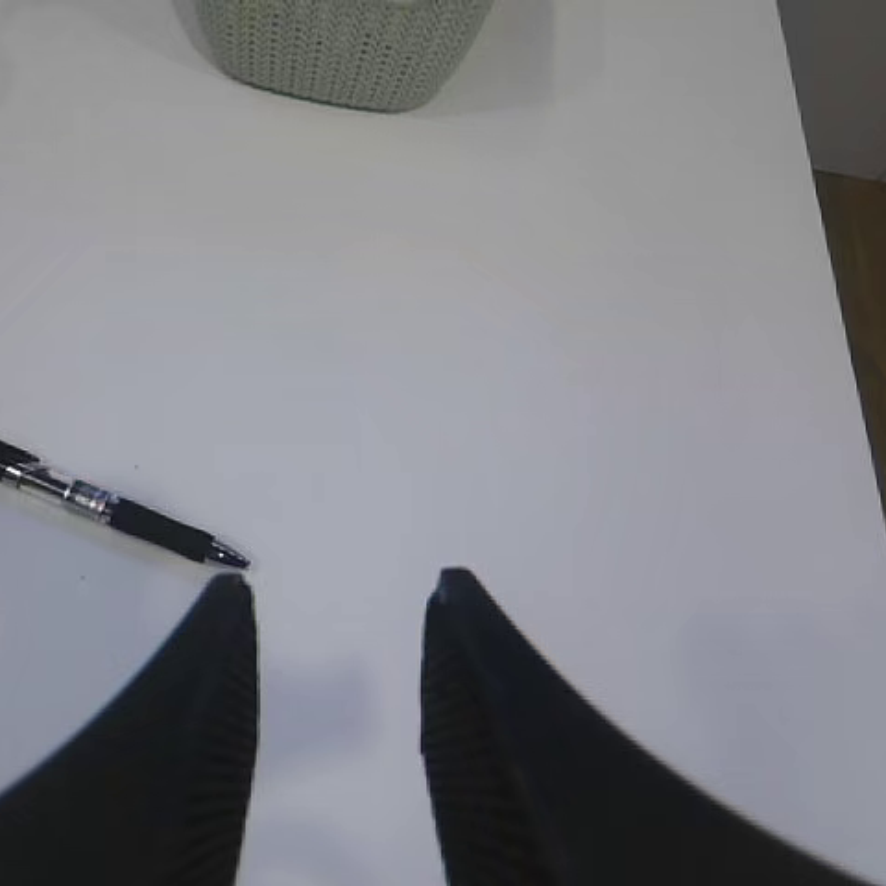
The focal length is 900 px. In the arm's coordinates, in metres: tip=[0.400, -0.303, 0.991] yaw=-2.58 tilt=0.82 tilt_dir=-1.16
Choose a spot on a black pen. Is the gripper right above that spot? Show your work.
Black pen: pixel (65, 490)
Going straight down, the gripper lands at: (228, 706)
Offset right in the image ≈ -0.063 m
Offset up in the image ≈ 0.076 m
Image right, in the arm's axes = (cos(yaw), sin(yaw)) = (cos(-2.58), sin(-2.58)) = (-0.846, -0.533)
Image up, in the arm's axes = (-sin(yaw), cos(yaw)) = (0.533, -0.846)
Move = offset right × image right + offset up × image up = -0.063 × (-0.846, -0.533) + 0.076 × (0.533, -0.846) = (0.094, -0.031) m
New position = tip + move = (0.400, -0.303) + (0.094, -0.031) = (0.494, -0.334) m
Distance to move = √(0.094² + (-0.031)²) = 0.099 m
Lined up (within 0.02 m)? 0.099 ≥ 0.02, so no
